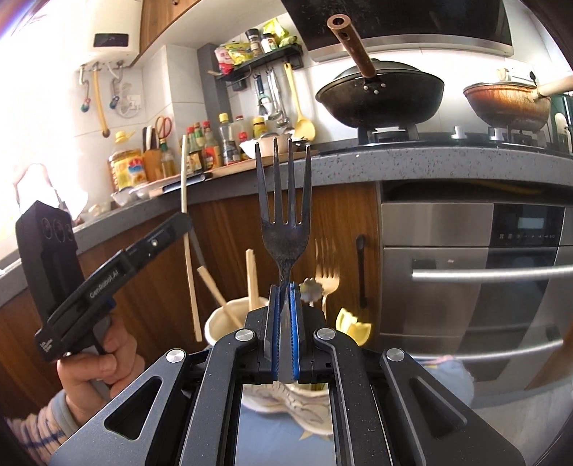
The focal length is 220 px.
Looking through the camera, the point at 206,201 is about 47 cm away.
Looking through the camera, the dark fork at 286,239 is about 13 cm away.
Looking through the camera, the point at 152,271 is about 46 cm away.
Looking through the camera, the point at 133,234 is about 42 cm away.
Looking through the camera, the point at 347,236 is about 38 cm away.
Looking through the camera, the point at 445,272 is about 28 cm away.
